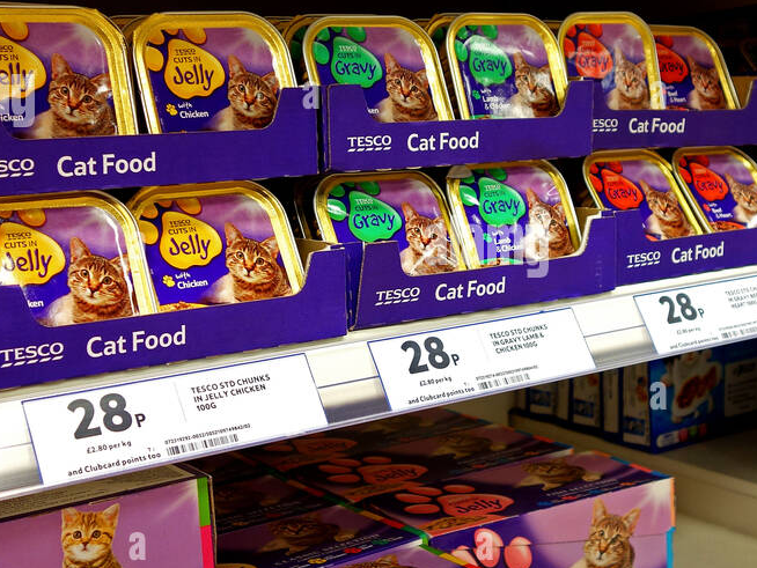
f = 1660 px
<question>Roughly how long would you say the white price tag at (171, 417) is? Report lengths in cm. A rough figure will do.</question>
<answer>Roughly 12 centimetres</answer>
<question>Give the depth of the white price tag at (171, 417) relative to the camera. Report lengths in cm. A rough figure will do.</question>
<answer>Roughly 70 centimetres</answer>
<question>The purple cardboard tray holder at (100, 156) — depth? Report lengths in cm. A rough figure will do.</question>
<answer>Roughly 72 centimetres</answer>
